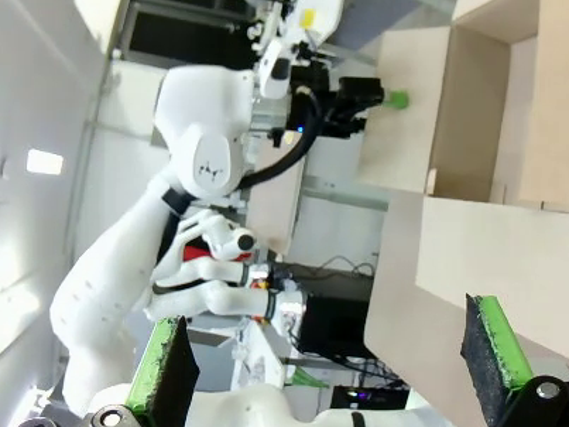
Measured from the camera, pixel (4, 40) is 9 ft away.
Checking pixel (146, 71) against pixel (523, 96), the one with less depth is pixel (523, 96).
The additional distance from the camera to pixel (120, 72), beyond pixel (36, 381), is 5 ft.
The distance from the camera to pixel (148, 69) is 20 ft.
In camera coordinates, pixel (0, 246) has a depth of 11 ft.
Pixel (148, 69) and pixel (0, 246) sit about 11 ft from each other.
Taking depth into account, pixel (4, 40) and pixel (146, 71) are 11 ft apart.
